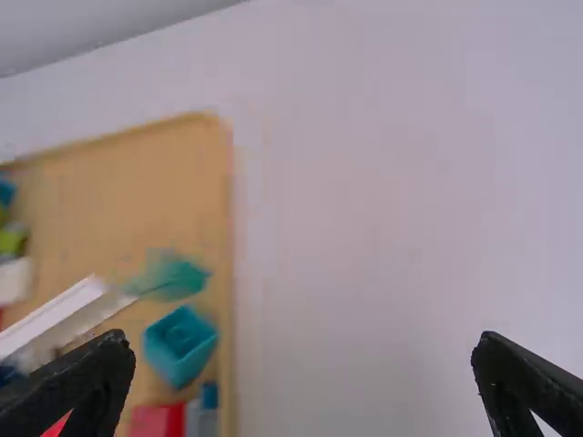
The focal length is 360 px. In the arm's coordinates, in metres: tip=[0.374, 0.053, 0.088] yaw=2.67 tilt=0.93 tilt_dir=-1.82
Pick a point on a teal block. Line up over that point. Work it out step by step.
Teal block: at (181, 346)
Going straight down, the gripper lands at: (361, 369)
Gap right in the image ~ -0.098 m
Gap up in the image ~ 0.013 m
Image right, in the arm's axes = (cos(yaw), sin(yaw)) = (cos(2.67), sin(2.67)) = (-0.891, 0.454)
Image up, in the arm's axes = (-sin(yaw), cos(yaw)) = (-0.454, -0.891)
Move = gap right * image right + gap up * image up = -0.098 * (-0.891, 0.454) + 0.013 * (-0.454, -0.891) = (0.081, -0.056) m
New position = tip + move = (0.374, 0.053) + (0.081, -0.056) = (0.455, -0.003) m
Distance to move = sqrt(0.081**2 + (-0.056)**2) = 0.098 m
Lined up before moving (within 0.02 m)? 0.098 >= 0.02, so no
